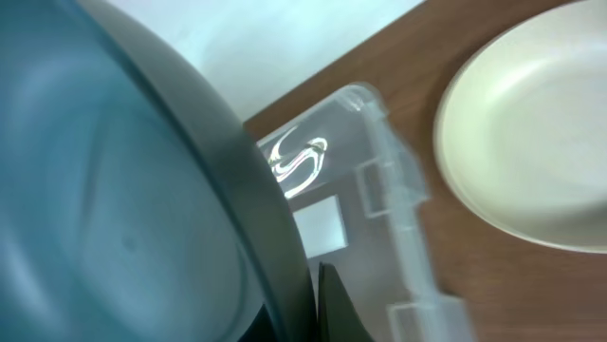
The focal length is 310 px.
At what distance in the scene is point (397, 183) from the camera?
0.24m

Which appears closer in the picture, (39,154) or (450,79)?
(39,154)

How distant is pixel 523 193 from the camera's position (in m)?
0.28

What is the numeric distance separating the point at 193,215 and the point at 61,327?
11.5cm

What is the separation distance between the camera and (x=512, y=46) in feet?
0.93

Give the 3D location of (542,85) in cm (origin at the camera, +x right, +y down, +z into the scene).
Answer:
(22.9, -8.0, 29.0)

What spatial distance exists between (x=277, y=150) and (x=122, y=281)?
0.22 m

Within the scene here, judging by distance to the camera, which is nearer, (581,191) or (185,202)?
(185,202)

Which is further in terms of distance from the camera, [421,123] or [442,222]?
[421,123]

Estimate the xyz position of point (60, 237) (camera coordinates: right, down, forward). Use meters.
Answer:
(-0.121, 0.034, 0.154)

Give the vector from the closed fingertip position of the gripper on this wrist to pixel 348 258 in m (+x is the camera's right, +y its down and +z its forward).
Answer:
(0.060, 0.077, 0.291)

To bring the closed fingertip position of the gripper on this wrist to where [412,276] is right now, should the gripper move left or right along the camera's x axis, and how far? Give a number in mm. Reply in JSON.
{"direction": "right", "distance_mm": 79}

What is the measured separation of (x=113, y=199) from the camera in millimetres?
135

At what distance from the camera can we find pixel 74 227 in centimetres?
14.9

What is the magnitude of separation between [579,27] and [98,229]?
381mm

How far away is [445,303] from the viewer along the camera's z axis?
0.990 ft

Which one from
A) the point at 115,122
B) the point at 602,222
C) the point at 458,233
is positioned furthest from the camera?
the point at 458,233

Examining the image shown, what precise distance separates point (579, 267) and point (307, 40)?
1.300 ft

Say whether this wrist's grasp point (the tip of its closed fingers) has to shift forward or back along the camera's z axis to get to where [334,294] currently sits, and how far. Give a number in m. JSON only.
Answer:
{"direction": "back", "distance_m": 0.020}

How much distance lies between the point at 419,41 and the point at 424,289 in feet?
1.04

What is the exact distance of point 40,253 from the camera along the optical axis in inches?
6.23

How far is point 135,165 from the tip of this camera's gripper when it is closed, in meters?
0.08

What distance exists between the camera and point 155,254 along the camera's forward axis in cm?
13.9

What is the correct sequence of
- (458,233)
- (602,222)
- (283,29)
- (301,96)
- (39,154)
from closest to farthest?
(39,154), (602,222), (458,233), (283,29), (301,96)

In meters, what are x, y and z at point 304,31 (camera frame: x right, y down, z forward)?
(0.006, -0.194, 0.431)

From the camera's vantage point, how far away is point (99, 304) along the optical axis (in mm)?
160

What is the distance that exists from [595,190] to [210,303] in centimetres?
30.9
